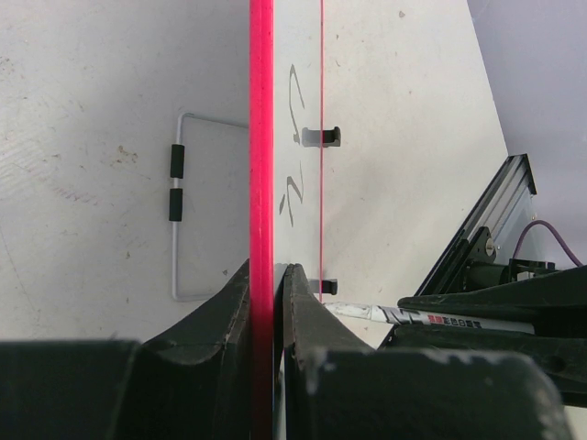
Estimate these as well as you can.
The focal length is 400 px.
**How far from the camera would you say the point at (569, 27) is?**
60.1 cm.

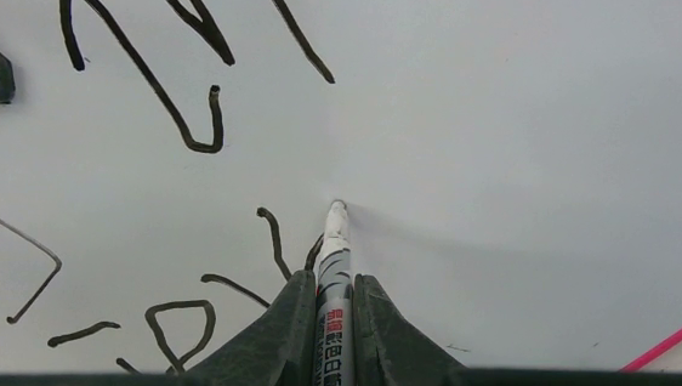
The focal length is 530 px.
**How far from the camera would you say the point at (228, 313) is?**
19.8 cm.

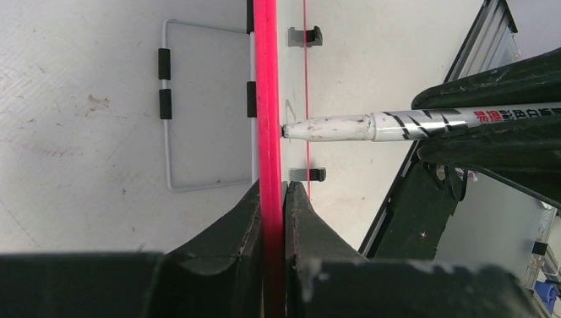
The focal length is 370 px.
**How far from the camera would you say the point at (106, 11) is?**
29.0 cm.

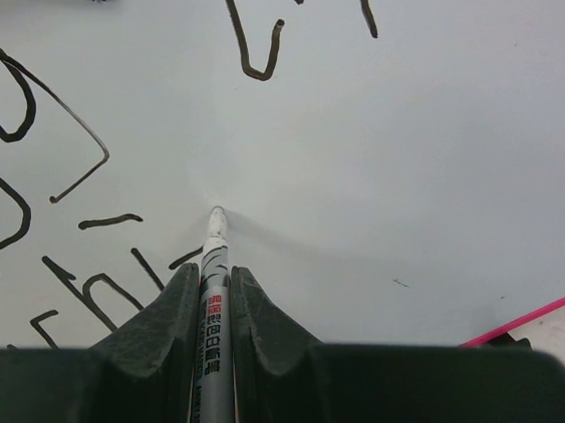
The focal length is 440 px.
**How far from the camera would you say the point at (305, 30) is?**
16.4 cm.

